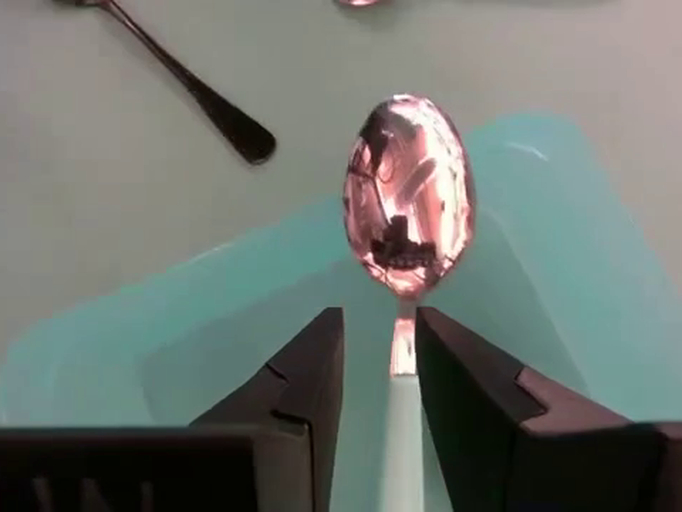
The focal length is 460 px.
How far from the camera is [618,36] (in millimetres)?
215

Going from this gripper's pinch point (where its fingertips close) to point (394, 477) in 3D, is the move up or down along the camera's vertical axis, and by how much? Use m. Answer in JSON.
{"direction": "down", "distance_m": 0.066}

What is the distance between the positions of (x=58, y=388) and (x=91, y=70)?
0.146 meters

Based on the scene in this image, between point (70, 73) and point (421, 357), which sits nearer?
point (421, 357)

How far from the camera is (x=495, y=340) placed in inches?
7.42

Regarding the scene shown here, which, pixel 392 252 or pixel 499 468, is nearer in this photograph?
pixel 499 468

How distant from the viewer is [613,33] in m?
0.215

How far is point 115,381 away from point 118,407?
0.010 meters

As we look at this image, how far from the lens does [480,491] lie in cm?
7.2

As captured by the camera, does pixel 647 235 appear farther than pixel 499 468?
Yes

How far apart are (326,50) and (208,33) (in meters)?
0.058

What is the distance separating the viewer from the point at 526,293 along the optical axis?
192 mm

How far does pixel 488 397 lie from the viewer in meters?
0.068

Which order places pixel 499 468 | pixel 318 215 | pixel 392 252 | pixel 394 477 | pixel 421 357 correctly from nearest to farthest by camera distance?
pixel 499 468, pixel 421 357, pixel 392 252, pixel 394 477, pixel 318 215

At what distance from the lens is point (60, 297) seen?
199mm

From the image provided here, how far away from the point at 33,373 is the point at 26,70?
14.2cm

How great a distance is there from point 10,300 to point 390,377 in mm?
165

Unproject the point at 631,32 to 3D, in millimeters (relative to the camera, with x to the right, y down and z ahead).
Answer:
(137, -106, 215)

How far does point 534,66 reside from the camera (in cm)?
21.3

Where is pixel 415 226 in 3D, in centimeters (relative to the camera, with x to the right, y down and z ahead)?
(1.9, -0.8, 12.0)

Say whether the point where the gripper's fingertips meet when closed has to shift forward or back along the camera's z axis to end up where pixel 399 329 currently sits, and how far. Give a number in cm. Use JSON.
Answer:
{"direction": "forward", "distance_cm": 7.8}

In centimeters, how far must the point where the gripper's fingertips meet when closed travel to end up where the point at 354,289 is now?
8.6

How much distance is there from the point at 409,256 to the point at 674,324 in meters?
0.138

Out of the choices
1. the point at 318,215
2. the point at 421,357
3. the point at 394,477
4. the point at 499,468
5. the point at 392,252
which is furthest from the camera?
the point at 318,215

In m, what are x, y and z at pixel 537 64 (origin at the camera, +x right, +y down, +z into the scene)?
(0.092, -0.089, 0.213)

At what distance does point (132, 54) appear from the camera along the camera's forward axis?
22.2 centimetres

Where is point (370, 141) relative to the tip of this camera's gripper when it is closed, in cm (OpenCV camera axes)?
(-0.4, -4.9, 1.5)
